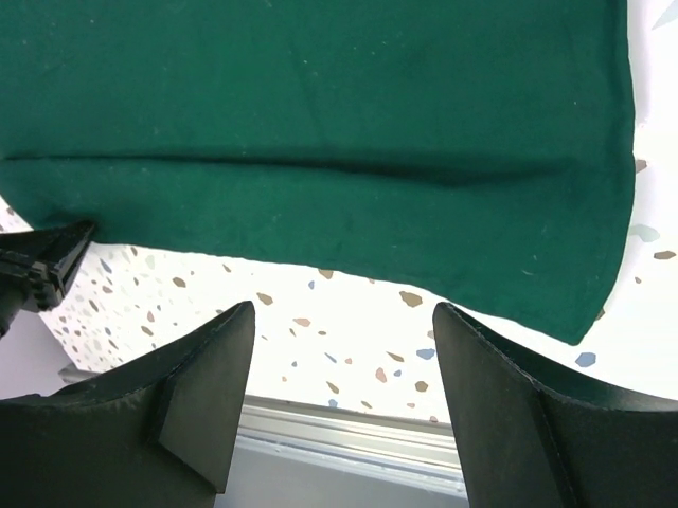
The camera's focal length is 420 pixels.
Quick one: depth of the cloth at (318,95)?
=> 0.280 m.
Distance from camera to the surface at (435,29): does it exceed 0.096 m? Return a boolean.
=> True
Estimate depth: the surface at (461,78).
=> 0.238 m.
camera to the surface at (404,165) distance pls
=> 0.280 m.
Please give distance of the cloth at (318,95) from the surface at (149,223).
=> 0.244 m.
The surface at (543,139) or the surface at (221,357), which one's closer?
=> The surface at (221,357).
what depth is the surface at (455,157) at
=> 0.263 m.
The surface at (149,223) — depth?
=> 0.424 m.
